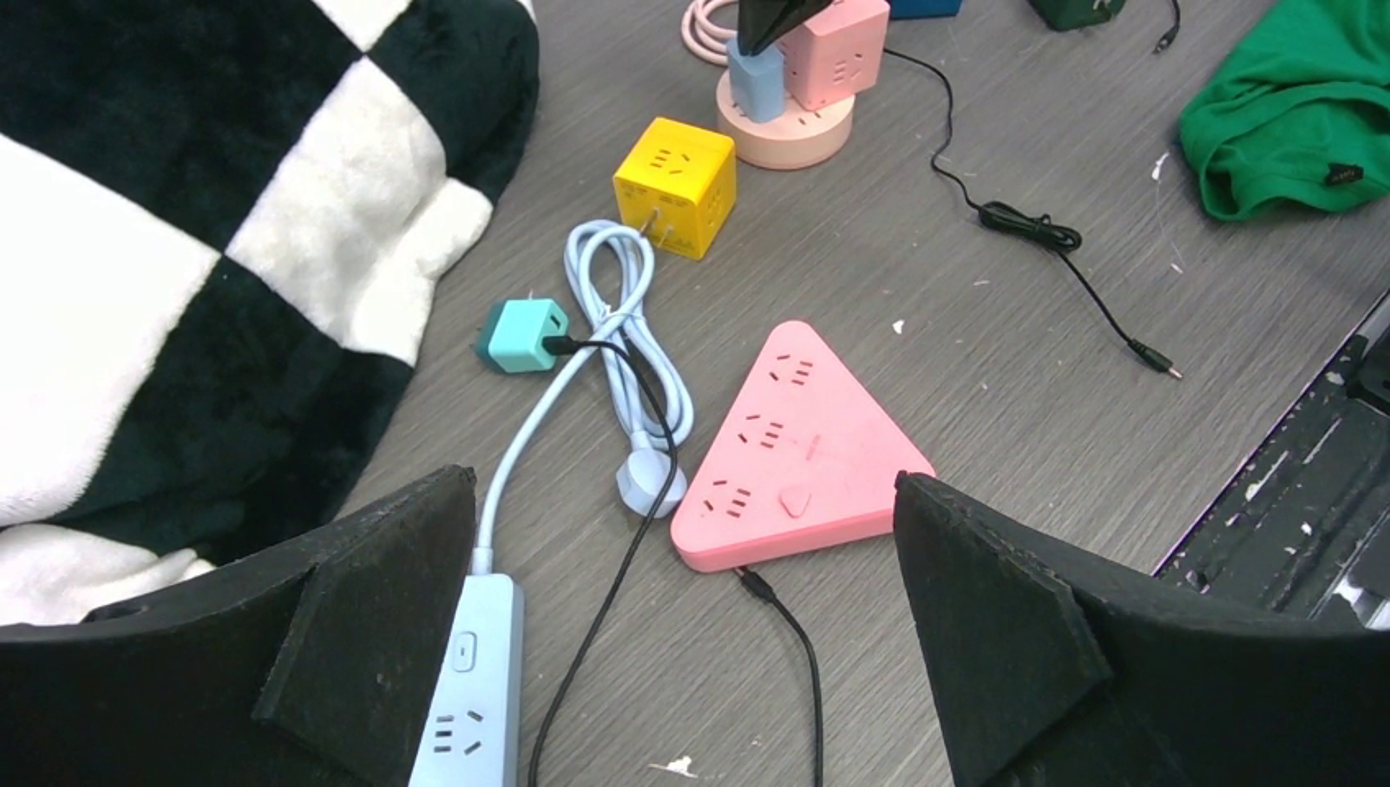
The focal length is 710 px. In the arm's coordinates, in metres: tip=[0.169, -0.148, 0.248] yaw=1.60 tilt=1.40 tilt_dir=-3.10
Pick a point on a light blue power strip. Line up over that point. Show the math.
Light blue power strip: pixel (472, 689)
Spot straight below the gripper: (724, 670)
Error right in the image ~ -0.118 m
Error up in the image ~ -0.012 m
Image right, in the arm's axes = (cos(yaw), sin(yaw)) = (cos(1.60), sin(1.60)) = (-0.029, 1.000)
Image up, in the arm's axes = (-sin(yaw), cos(yaw)) = (-1.000, -0.029)
Move = error right * image right + error up * image up = -0.118 * (-0.029, 1.000) + (-0.012) * (-1.000, -0.029) = (0.015, -0.118) m
Target = tip + move = (0.169, -0.148) + (0.015, -0.118) = (0.184, -0.266) m
Length of the move = sqrt(0.015**2 + (-0.118)**2) = 0.119 m
Lined up to begin with (within 0.02 m)? 0.119 >= 0.02, so no
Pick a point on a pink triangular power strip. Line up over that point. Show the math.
Pink triangular power strip: pixel (802, 441)
Spot straight below the gripper: (724, 670)
Error right in the image ~ 0.044 m
Error up in the image ~ 0.106 m
Image right, in the arm's axes = (cos(yaw), sin(yaw)) = (cos(1.60), sin(1.60)) = (-0.029, 1.000)
Image up, in the arm's axes = (-sin(yaw), cos(yaw)) = (-1.000, -0.029)
Move = error right * image right + error up * image up = 0.044 * (-0.029, 1.000) + 0.106 * (-1.000, -0.029) = (-0.107, 0.041) m
Target = tip + move = (0.169, -0.148) + (-0.107, 0.041) = (0.062, -0.107) m
Length of the move = sqrt((-0.107)**2 + 0.041**2) = 0.115 m
Lined up to begin with (within 0.02 m)? 0.115 >= 0.02, so no
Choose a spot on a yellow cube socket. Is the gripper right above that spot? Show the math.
Yellow cube socket: pixel (674, 184)
Spot straight below the gripper: (724, 670)
Error right in the image ~ -0.022 m
Error up in the image ~ 0.271 m
Image right, in the arm's axes = (cos(yaw), sin(yaw)) = (cos(1.60), sin(1.60)) = (-0.029, 1.000)
Image up, in the arm's axes = (-sin(yaw), cos(yaw)) = (-1.000, -0.029)
Move = error right * image right + error up * image up = -0.022 * (-0.029, 1.000) + 0.271 * (-1.000, -0.029) = (-0.270, -0.030) m
Target = tip + move = (0.169, -0.148) + (-0.270, -0.030) = (-0.101, -0.178) m
Length of the move = sqrt((-0.270)**2 + (-0.030)**2) = 0.272 m
Lined up (within 0.02 m)? 0.272 >= 0.02, so no
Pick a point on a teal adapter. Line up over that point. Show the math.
Teal adapter: pixel (525, 333)
Spot straight below the gripper: (724, 670)
Error right in the image ~ -0.113 m
Error up in the image ~ 0.184 m
Image right, in the arm's axes = (cos(yaw), sin(yaw)) = (cos(1.60), sin(1.60)) = (-0.029, 1.000)
Image up, in the arm's axes = (-sin(yaw), cos(yaw)) = (-1.000, -0.029)
Move = error right * image right + error up * image up = -0.113 * (-0.029, 1.000) + 0.184 * (-1.000, -0.029) = (-0.181, -0.118) m
Target = tip + move = (0.169, -0.148) + (-0.181, -0.118) = (-0.012, -0.266) m
Length of the move = sqrt((-0.181)**2 + (-0.118)**2) = 0.216 m
Lined up to begin with (within 0.02 m)? 0.216 >= 0.02, so no
